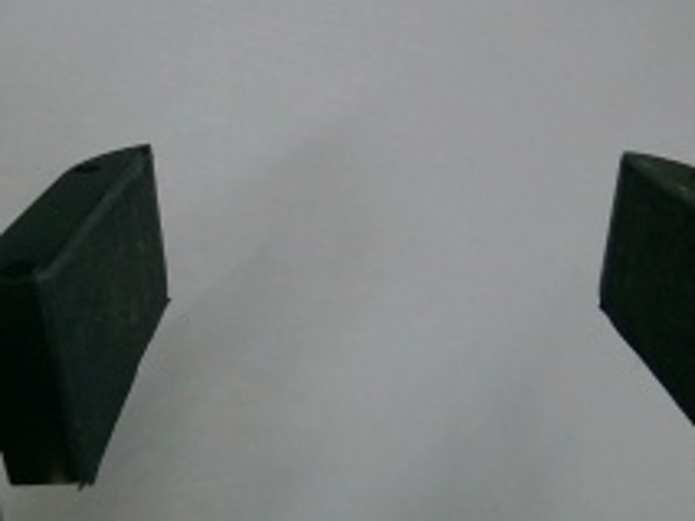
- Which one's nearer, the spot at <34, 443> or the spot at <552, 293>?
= spot at <34, 443>
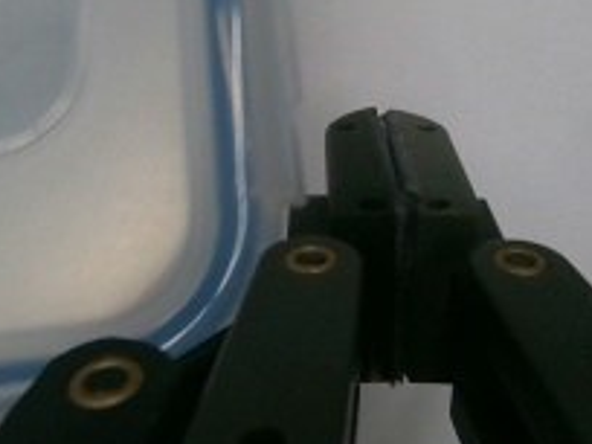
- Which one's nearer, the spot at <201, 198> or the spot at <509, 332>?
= spot at <509, 332>
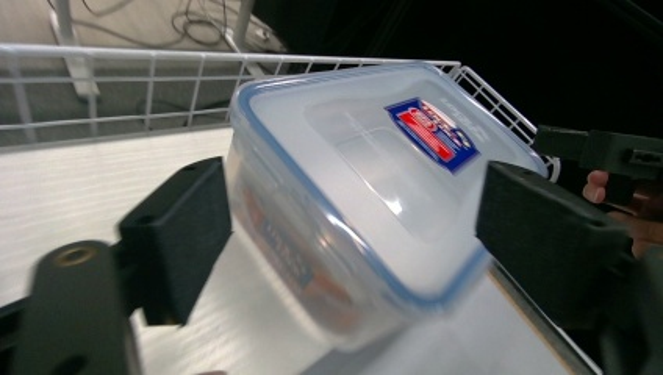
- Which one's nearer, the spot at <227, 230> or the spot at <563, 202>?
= spot at <563, 202>
